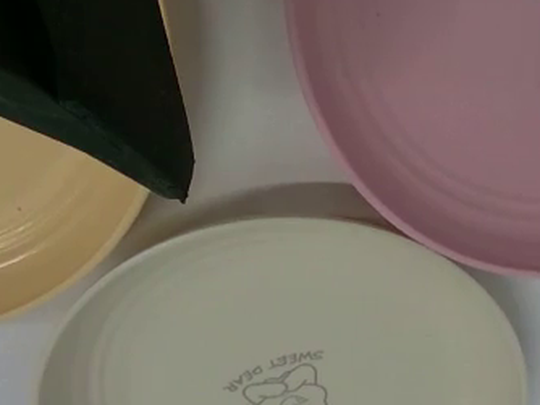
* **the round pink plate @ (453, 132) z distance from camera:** 8 inches.
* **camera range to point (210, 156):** 9 inches.
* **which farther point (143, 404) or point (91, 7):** Point (143, 404).
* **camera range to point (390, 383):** 11 inches.
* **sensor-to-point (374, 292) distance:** 10 inches.
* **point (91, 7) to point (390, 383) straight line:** 8 inches.
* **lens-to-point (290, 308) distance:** 10 inches.
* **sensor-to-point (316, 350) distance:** 10 inches.
